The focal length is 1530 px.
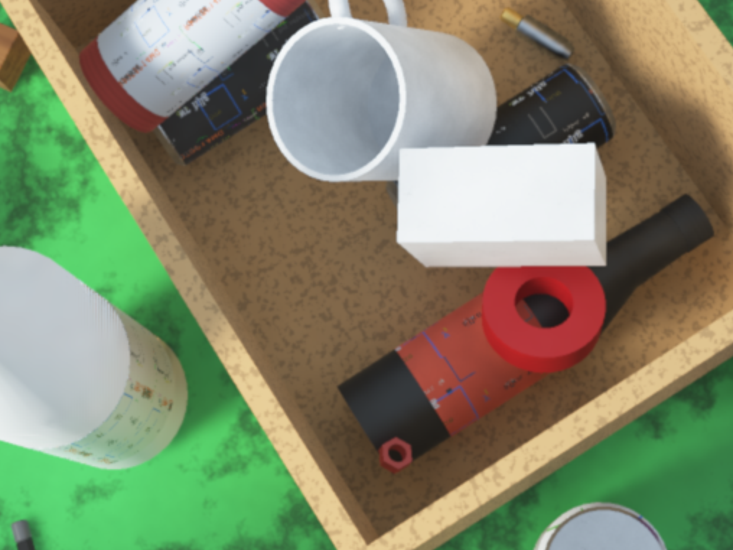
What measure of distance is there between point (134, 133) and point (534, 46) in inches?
10.07

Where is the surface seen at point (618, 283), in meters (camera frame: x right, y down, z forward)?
(0.143, 0.005, 0.873)

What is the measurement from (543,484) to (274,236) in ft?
0.724

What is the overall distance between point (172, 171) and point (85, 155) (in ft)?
0.190

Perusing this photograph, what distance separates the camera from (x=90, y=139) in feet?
2.582

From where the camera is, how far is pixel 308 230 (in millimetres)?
941

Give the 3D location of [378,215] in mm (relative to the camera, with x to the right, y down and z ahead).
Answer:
(8, -36, 939)

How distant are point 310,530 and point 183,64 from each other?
28.5cm

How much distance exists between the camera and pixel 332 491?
2.438ft

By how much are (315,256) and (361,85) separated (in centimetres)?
11.4

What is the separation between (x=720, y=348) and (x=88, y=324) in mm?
301

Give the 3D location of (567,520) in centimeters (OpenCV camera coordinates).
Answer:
(10.3, 12.6, 79.0)

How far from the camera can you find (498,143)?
0.888 m

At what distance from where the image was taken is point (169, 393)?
34.55 inches

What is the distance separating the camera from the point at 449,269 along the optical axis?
36.60 inches

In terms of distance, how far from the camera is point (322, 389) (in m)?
0.922

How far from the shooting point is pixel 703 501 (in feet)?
2.937

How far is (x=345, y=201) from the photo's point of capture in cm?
94.3
